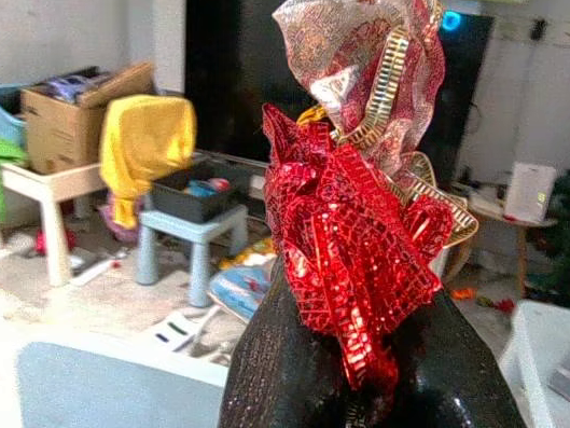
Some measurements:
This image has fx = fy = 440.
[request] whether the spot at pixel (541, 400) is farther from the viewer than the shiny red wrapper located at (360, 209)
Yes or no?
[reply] yes
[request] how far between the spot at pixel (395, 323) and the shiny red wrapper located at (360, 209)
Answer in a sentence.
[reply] A string stretched from the spot at pixel (395, 323) to the shiny red wrapper located at (360, 209) would measure 1.7 cm.
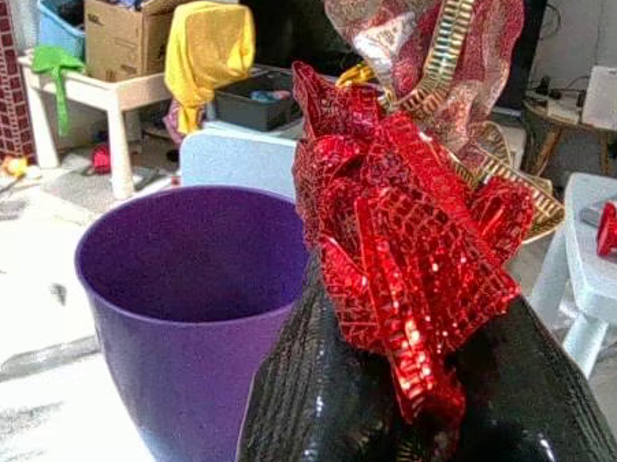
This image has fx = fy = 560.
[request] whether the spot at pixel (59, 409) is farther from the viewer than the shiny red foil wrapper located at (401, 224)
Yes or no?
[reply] yes
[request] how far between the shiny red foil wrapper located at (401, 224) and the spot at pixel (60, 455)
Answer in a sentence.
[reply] A string stretched from the shiny red foil wrapper located at (401, 224) to the spot at pixel (60, 455) would measure 116.1 cm.
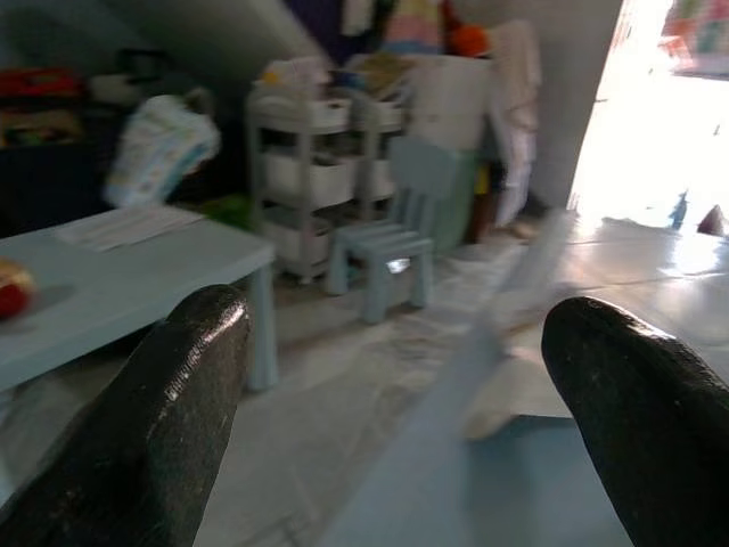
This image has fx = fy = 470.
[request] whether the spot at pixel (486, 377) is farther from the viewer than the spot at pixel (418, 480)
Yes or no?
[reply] yes
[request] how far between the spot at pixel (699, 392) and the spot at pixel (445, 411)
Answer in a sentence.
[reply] A string stretched from the spot at pixel (699, 392) to the spot at pixel (445, 411) would measure 20.7 cm.
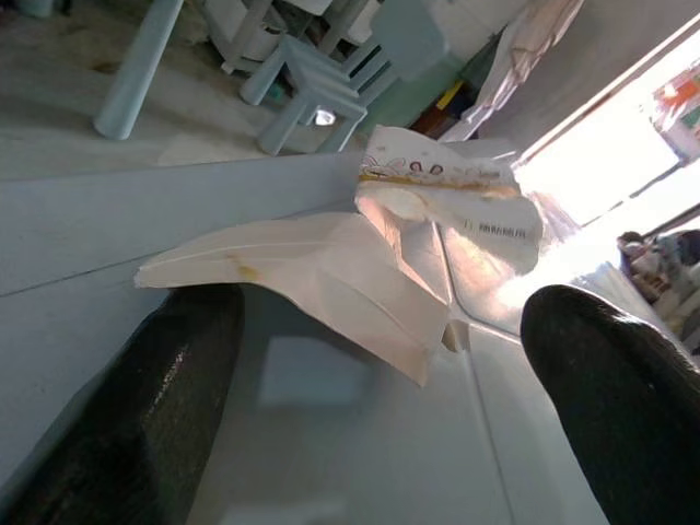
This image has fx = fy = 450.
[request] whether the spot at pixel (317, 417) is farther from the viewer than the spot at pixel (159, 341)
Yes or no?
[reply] yes
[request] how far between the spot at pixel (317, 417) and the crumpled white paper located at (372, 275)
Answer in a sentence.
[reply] A string stretched from the spot at pixel (317, 417) to the crumpled white paper located at (372, 275) would measure 3.6 cm.
